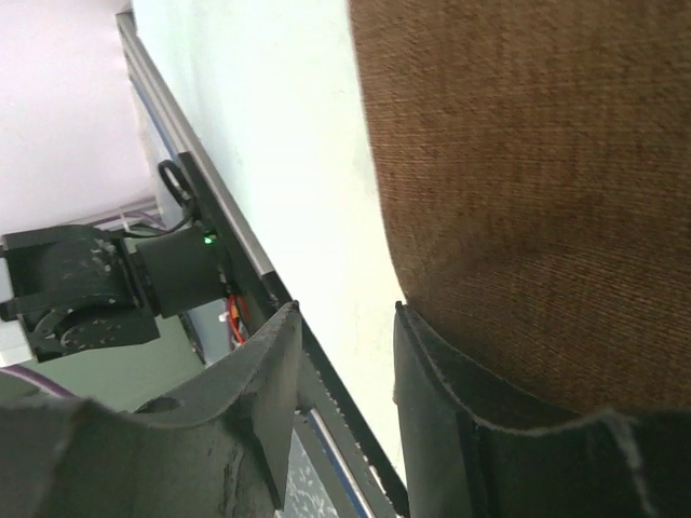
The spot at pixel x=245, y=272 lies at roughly 34.3 cm from the camera.
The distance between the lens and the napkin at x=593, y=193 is 8.8 cm.
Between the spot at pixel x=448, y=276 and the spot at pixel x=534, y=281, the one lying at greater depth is the spot at pixel x=448, y=276.
